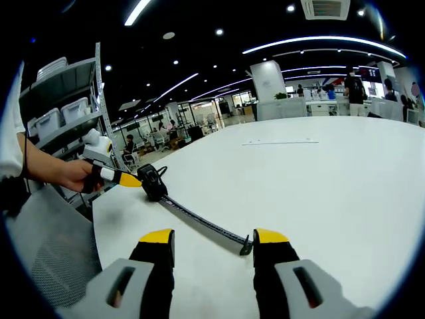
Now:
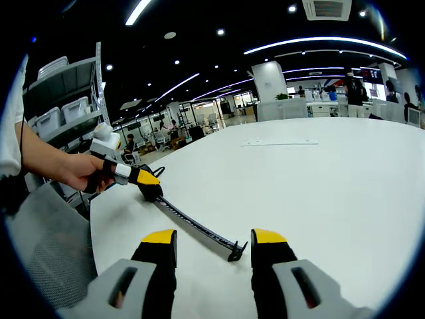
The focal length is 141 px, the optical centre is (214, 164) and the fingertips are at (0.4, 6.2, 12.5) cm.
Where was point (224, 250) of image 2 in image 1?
[235, 245]
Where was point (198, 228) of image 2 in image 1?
[207, 224]
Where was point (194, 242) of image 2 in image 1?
[203, 239]
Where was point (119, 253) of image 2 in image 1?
[122, 252]
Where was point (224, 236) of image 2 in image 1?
[233, 232]
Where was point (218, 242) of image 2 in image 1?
[229, 237]
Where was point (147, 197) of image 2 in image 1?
[152, 197]
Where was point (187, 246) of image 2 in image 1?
[195, 243]
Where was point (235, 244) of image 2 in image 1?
[246, 238]
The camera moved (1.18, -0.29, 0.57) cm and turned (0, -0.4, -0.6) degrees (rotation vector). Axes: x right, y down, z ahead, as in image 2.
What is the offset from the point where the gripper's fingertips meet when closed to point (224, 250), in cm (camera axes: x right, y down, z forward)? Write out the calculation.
Same point in image 1: (235, 245)
Lens distortion: significant, but it mostly cancels in the depth
Without the rotation = (235, 245) rotated by (0, 0.4, 0.6) degrees = (235, 245)
Shift in x = 235 - 224 = 11 px
Pixels from centre = 235 - 214 = 21 px
Depth = (focal length × move right - pixels from centre × move ahead) / shift = (141 × 1.18 - 21 × 0.57) / 11 = (166.38 - 11.97) / 11 = 154.41 / 11 = 14.0 cm
Right of the camera ≈ 1.2 cm
Down from the camera ≈ 10.0 cm
From the fingertips = (right, down, depth) - fingertips = (1.2, 10.0, 14.0) - (0.4, 6.2, 12.5) = (0.8, 3.8, 1.5) cm
Between the fingers? no
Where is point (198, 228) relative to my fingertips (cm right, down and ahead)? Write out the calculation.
Same point in image 1: (207, 224)
Lens distortion: small
Without the rotation = (207, 224) rotated by (0, 0.4, 0.6) degrees = (207, 224)
Shift in x = 207 - 198 = 9 px, too small to triangulate
Depth ≈ 18.4 cm
Right of the camera ≈ -2.3 cm
Down from the camera ≈ 9.0 cm
From the fingertips = (right, down, depth) - fingertips = (-2.3, 9.0, 18.4) - (0.4, 6.2, 12.5) = (-2.7, 2.8, 5.9) cm
Between the fingers? no
